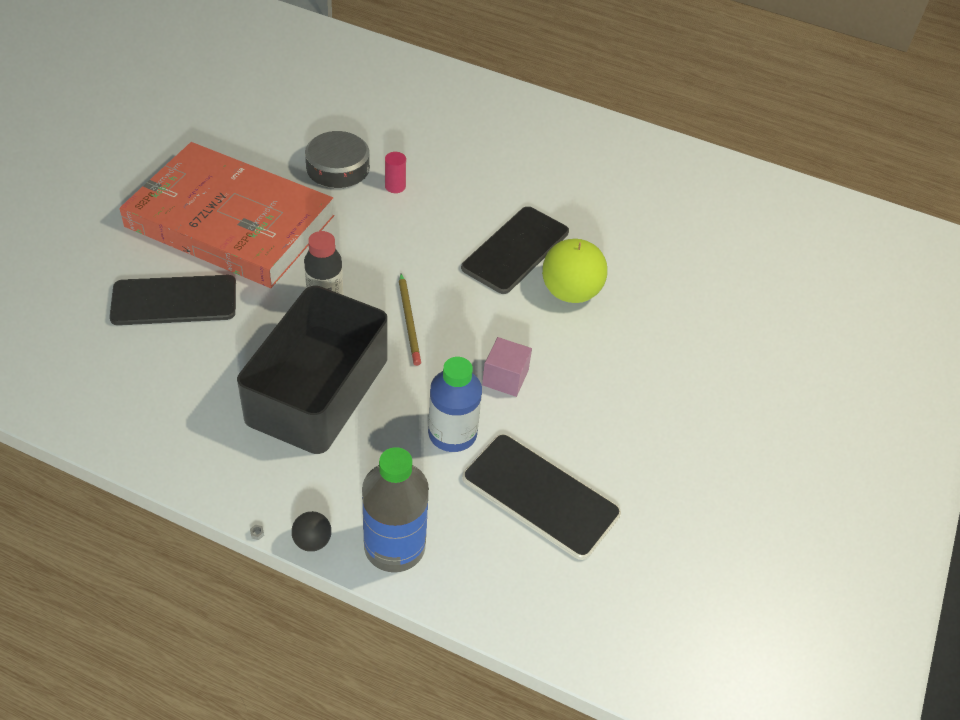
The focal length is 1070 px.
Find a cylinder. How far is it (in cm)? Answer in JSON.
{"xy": [395, 172], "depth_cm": 139.4}
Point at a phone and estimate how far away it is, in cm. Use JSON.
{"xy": [542, 496], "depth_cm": 112.3}
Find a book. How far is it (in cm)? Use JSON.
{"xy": [228, 213], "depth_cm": 133.0}
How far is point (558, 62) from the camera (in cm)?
272.7
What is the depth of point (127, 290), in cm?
126.9
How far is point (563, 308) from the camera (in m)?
1.308
